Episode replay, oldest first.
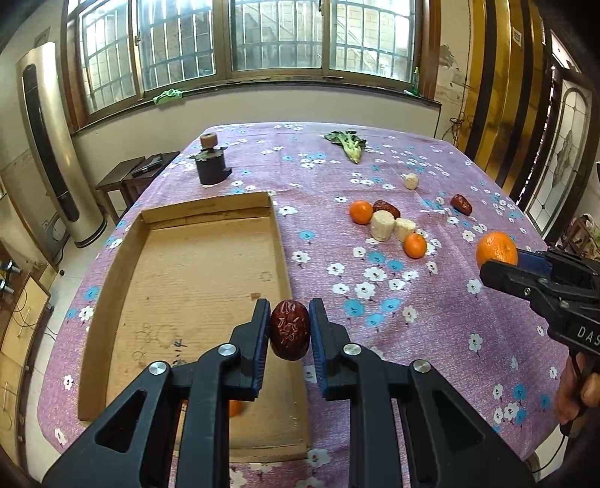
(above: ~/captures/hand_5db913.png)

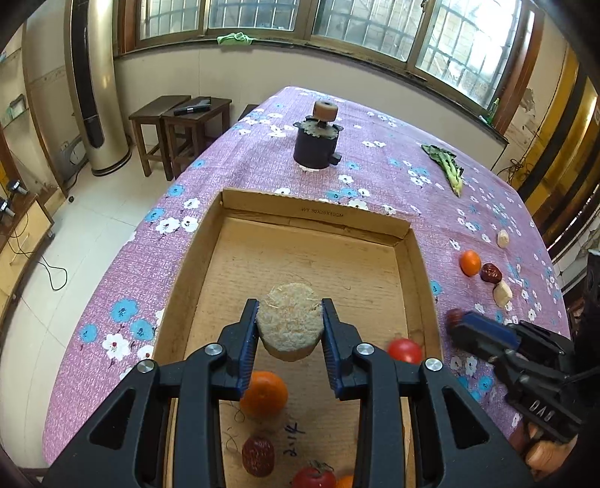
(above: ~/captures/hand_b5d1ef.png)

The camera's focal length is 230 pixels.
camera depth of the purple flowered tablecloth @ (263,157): 307 mm
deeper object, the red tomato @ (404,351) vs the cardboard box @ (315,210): the cardboard box
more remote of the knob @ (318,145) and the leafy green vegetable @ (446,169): the leafy green vegetable
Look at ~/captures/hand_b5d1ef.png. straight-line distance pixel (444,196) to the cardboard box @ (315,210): 298 mm
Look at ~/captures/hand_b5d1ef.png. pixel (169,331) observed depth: 135 mm
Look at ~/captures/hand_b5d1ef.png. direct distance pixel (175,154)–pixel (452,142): 1673 mm
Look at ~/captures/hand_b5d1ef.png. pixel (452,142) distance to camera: 1028 mm
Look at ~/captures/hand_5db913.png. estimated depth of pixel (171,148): 1328 mm
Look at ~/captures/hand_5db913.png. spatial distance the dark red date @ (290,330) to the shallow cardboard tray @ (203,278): 179 mm
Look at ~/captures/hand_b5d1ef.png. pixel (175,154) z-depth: 1196 mm
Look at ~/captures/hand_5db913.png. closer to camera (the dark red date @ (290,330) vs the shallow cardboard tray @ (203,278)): the dark red date
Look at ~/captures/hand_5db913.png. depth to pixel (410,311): 218 mm
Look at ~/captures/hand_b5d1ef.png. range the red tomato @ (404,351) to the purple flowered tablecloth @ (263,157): 288 mm
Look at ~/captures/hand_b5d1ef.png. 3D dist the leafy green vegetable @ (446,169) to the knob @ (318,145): 317 mm
